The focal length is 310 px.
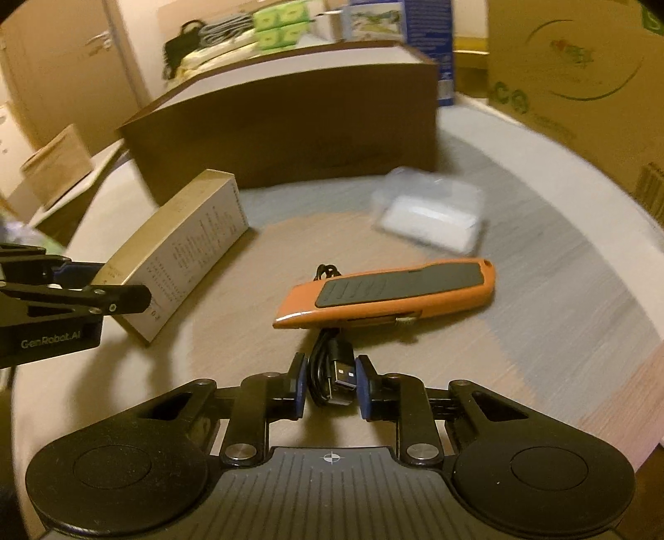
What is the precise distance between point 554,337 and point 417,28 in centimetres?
44.5

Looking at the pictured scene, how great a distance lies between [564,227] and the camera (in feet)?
0.735

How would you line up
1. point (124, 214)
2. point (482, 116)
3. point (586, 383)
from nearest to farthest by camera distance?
1. point (586, 383)
2. point (124, 214)
3. point (482, 116)

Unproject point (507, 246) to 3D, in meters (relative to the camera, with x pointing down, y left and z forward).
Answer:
(-0.033, -0.142, 0.220)

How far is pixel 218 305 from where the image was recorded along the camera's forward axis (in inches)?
8.77

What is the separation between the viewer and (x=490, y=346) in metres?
0.172

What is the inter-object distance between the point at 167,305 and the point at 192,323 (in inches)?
0.96

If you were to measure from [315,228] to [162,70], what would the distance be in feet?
5.817

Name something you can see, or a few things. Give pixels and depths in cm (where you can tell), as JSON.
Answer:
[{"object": "orange utility knife", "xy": [390, 293], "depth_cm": 17.3}, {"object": "coiled black USB cable", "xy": [332, 370]}]

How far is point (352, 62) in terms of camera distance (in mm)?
392

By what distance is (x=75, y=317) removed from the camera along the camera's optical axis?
0.329 ft

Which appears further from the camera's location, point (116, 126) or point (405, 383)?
point (116, 126)

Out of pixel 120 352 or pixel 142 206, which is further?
pixel 142 206

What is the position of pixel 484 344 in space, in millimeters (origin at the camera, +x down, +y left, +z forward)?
(35, -95, 174)

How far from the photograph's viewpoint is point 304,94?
0.783 ft

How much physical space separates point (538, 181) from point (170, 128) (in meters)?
0.393

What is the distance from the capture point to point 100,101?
1.189 m

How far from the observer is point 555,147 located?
291 mm
